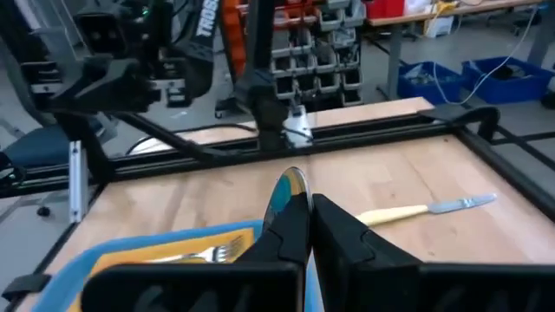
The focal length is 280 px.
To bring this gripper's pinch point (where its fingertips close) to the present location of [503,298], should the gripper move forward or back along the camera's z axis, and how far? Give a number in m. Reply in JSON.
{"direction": "back", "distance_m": 0.074}

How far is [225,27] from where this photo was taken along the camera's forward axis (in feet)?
7.462

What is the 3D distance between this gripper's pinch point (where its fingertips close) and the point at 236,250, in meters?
0.293

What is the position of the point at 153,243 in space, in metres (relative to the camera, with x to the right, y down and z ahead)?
(-0.187, 0.129, 0.412)

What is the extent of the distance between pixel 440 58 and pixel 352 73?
5.166 feet

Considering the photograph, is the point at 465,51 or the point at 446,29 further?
the point at 446,29

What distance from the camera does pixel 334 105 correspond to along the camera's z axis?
2234 mm

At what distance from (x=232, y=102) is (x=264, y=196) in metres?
2.293

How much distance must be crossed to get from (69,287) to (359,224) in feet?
1.507

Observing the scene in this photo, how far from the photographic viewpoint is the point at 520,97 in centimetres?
216.8

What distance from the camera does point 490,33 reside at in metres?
3.471

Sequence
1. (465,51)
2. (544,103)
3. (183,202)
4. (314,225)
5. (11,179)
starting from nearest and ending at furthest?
(314,225) < (183,202) < (11,179) < (544,103) < (465,51)

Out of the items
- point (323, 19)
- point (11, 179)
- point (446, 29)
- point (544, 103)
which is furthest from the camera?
point (446, 29)

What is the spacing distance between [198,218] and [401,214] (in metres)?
0.320

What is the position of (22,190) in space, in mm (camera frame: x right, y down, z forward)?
(-557, 72, 598)

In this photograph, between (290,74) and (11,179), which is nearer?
(11,179)

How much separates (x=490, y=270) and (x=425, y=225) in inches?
15.91

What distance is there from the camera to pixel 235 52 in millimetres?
2379

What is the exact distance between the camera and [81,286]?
38.4 cm

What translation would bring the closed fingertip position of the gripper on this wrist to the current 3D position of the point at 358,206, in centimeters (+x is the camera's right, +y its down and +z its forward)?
(11.4, 5.9, 32.5)

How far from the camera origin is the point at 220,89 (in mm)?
2793

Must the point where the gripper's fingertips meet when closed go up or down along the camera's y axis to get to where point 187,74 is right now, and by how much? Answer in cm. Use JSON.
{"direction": "up", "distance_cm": 11.5}

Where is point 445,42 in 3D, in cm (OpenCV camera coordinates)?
(209.6, -144.9, 347.7)

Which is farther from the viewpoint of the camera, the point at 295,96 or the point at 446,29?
the point at 446,29

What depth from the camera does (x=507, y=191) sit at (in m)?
0.413

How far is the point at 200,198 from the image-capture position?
0.507m

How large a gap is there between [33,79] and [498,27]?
4852 mm
